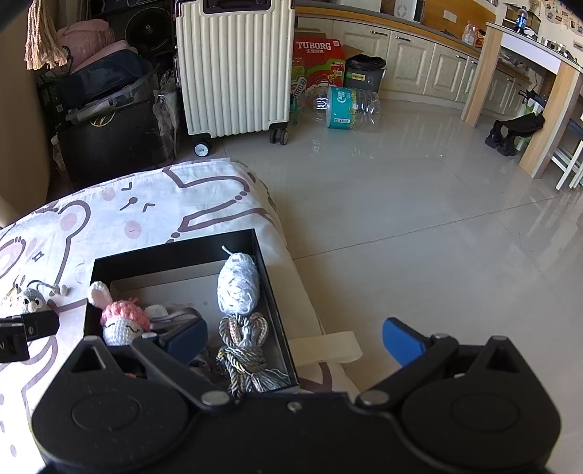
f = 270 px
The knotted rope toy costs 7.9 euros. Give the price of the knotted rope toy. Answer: 7.9 euros
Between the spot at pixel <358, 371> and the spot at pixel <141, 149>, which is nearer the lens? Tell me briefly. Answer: the spot at pixel <358, 371>
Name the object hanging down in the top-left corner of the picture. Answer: It is a beige tassel.
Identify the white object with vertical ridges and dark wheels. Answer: It is a hard-shell suitcase.
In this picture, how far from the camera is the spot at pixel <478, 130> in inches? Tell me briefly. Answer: About 51.5 in from the camera.
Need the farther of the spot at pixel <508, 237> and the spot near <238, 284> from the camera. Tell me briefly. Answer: The spot at pixel <508, 237> is deeper.
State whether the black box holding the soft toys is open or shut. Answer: Open
